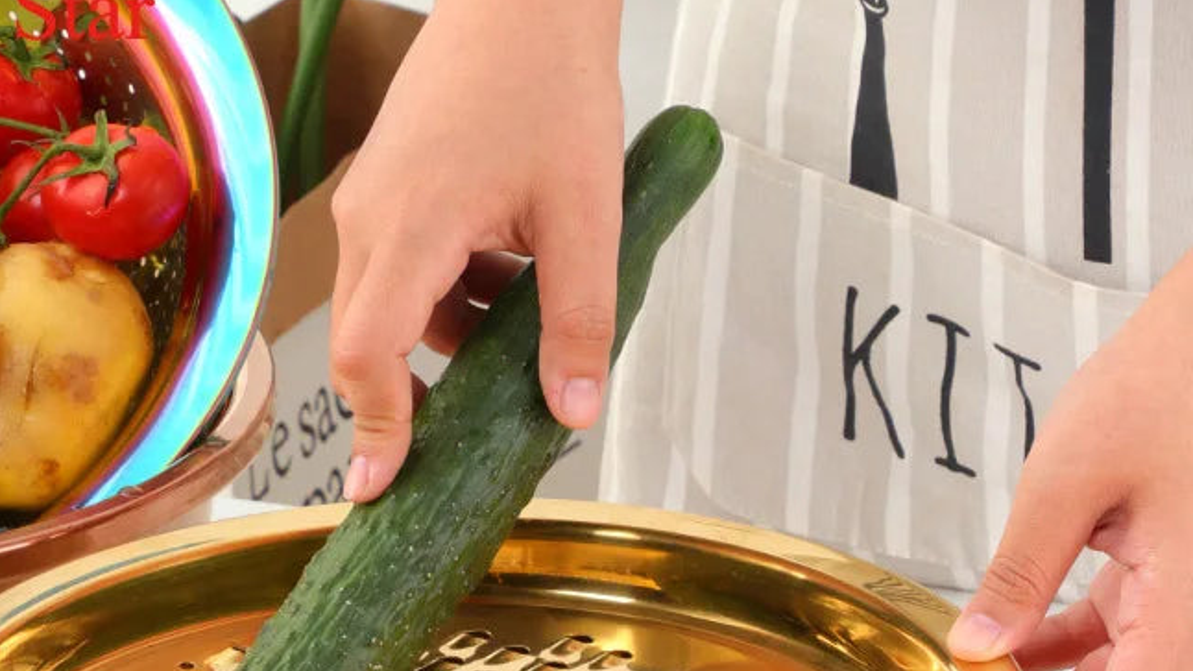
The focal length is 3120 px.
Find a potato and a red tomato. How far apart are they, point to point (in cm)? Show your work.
Potato: at (47, 374), depth ≈ 82.1 cm
Red tomato: at (4, 100), depth ≈ 88.5 cm
Difference in the image plane ≈ 8.6 cm
Depth difference = 88.5 − 82.1 = 6.4 cm
Total distance = √(difference in the image plane² + depth difference²) = √(8.6² + 6.4²) = 10.7 cm
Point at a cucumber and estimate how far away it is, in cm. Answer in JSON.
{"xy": [447, 485], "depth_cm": 75.0}
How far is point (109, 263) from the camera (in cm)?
86.0
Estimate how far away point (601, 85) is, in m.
0.768
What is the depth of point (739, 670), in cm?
76.2
